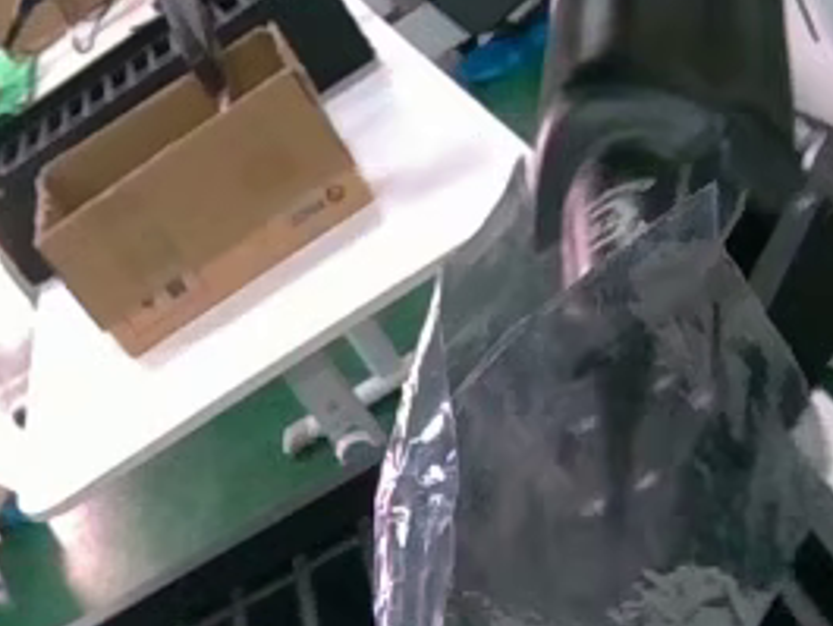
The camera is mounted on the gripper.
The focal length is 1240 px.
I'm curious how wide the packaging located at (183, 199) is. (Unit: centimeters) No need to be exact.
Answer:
31
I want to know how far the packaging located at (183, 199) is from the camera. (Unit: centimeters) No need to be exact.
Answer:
122
